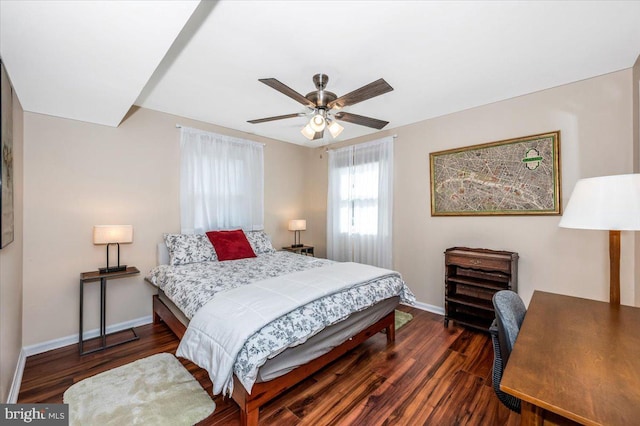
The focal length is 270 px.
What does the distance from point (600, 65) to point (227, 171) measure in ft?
13.5

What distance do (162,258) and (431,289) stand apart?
3.43 m

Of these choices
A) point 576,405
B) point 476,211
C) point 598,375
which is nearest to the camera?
point 576,405

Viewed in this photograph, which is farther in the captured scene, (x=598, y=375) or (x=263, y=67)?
(x=263, y=67)

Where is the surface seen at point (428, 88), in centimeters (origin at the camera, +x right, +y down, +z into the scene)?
(108, -124, 267)

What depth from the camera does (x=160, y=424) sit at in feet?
5.34

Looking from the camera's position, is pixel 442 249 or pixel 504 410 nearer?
pixel 504 410

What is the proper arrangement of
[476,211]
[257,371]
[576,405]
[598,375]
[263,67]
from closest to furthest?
1. [576,405]
2. [598,375]
3. [257,371]
4. [263,67]
5. [476,211]

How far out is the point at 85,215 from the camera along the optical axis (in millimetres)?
2807

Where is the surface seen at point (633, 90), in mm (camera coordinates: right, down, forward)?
(2688, -1050, 2295)

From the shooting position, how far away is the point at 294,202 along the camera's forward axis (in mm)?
4887

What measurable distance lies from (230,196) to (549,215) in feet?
12.5

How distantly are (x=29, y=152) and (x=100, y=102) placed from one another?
92 centimetres

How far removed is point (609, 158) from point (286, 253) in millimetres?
3538

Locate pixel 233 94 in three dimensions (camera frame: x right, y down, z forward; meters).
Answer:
(-0.90, -1.24, 2.79)

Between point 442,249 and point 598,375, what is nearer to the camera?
point 598,375

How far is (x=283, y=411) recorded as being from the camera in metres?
1.77

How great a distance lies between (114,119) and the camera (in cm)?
277

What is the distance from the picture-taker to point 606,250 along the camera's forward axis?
2420 mm

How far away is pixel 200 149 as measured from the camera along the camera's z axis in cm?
362

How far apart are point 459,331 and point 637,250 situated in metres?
1.66

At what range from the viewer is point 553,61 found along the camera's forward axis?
2211mm

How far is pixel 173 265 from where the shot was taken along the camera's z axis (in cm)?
301
